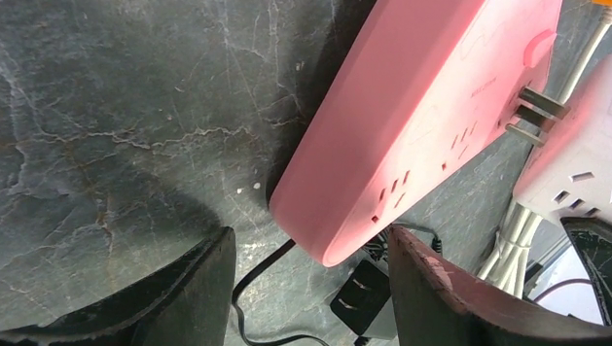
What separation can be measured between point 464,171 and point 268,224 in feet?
0.531

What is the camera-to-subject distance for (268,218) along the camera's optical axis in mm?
165

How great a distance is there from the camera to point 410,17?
11.9 cm

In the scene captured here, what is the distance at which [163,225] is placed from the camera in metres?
0.134

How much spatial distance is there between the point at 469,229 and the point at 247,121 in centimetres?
25.7

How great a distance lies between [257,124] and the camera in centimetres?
14.0

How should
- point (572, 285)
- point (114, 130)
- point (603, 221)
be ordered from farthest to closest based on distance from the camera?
point (572, 285) → point (603, 221) → point (114, 130)

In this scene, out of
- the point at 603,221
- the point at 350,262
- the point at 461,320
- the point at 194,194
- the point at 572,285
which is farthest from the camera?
the point at 572,285

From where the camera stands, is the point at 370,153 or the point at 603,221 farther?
the point at 603,221

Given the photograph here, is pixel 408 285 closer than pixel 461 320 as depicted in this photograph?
No

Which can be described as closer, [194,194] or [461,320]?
[461,320]

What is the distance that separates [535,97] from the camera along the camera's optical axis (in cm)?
18.3

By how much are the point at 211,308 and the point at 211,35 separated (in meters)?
0.073

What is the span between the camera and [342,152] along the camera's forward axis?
134mm

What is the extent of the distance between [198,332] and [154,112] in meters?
0.058

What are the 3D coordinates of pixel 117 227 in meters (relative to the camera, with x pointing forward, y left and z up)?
(0.123, 0.055, -0.016)

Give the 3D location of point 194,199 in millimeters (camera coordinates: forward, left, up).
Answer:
(137, 36, -9)

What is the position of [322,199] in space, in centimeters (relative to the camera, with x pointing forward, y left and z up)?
(14.0, -0.5, -0.9)

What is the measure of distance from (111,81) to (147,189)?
0.034 m

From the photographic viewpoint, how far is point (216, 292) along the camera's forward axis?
0.116 metres

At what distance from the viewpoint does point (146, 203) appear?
0.413 ft

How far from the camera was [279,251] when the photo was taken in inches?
7.06

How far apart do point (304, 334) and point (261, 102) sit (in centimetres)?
14.8
